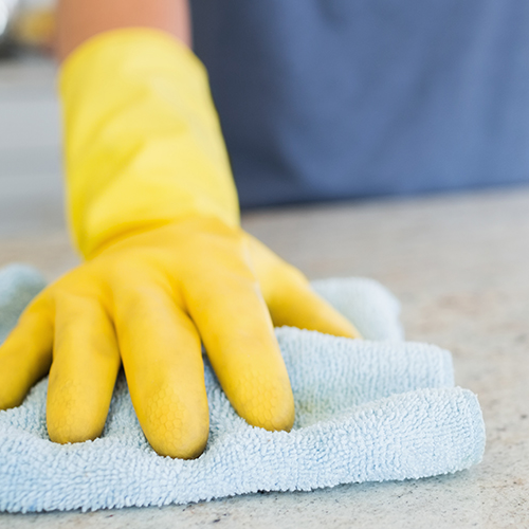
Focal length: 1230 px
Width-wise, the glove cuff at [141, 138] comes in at 12 cm.
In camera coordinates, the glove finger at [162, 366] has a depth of 56 cm.
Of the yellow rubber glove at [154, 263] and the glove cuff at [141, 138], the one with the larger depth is the glove cuff.
